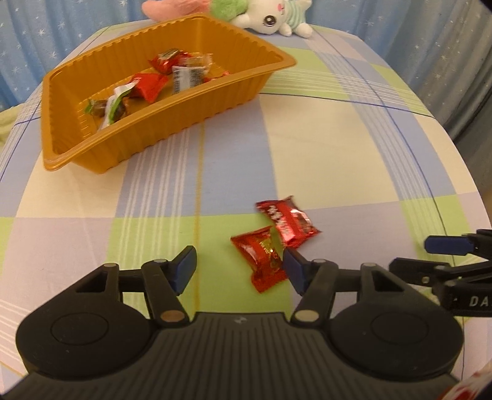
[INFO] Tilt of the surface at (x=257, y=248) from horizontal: 5 deg
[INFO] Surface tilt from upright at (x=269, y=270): 57 deg
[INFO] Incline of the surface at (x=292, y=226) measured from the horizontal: 7 deg
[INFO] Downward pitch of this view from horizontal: 61 deg
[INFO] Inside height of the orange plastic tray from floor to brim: 62 mm
